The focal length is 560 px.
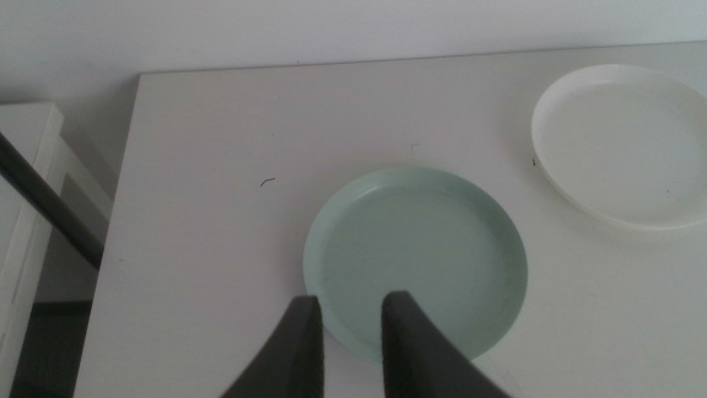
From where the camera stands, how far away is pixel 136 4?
535 millimetres

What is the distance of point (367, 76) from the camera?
612 millimetres

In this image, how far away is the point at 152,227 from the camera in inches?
20.44

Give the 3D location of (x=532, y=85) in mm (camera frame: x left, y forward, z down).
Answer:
(-189, 595, -121)

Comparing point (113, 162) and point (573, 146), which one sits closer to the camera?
point (573, 146)

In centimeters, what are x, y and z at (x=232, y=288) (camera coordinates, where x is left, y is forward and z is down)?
(10.5, 48.3, 7.8)

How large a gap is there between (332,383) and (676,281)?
297mm

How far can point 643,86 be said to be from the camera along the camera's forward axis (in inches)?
22.87

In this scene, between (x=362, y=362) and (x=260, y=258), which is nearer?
(x=362, y=362)

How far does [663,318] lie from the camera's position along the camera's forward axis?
0.46 m

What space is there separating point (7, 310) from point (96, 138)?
0.27 m

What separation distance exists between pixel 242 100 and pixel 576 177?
1.141 feet

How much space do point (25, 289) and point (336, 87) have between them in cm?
36.8

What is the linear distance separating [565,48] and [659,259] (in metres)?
0.26

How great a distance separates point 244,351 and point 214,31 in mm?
324

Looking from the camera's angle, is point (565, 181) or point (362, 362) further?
point (565, 181)

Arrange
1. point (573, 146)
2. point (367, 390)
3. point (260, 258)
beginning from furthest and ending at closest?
point (573, 146) → point (260, 258) → point (367, 390)

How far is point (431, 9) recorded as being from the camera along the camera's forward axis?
56.0cm

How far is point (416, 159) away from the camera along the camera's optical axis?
1.802 ft

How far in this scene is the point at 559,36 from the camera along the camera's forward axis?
60.2 centimetres

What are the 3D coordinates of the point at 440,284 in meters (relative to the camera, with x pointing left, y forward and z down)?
(-0.073, 0.474, 0.072)

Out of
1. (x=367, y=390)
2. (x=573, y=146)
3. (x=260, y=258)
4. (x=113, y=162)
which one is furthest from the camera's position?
(x=113, y=162)

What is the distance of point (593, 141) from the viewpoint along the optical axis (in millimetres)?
550
